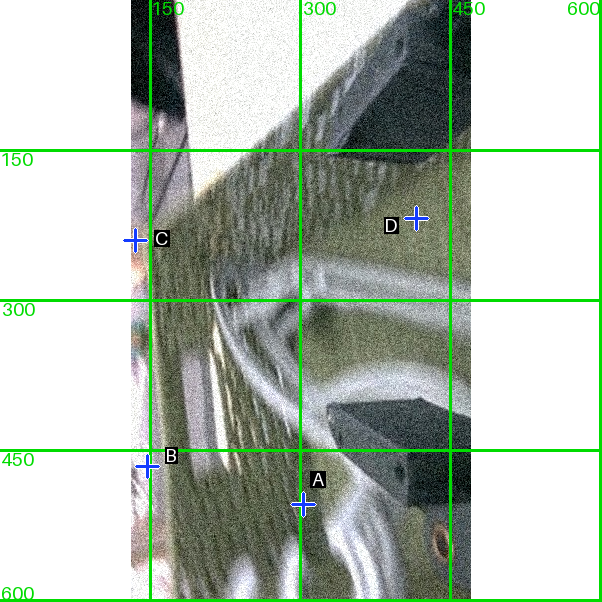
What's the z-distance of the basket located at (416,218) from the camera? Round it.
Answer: 29 centimetres
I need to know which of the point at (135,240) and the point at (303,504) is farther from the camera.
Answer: The point at (135,240)
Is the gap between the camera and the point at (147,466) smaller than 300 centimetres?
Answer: Yep
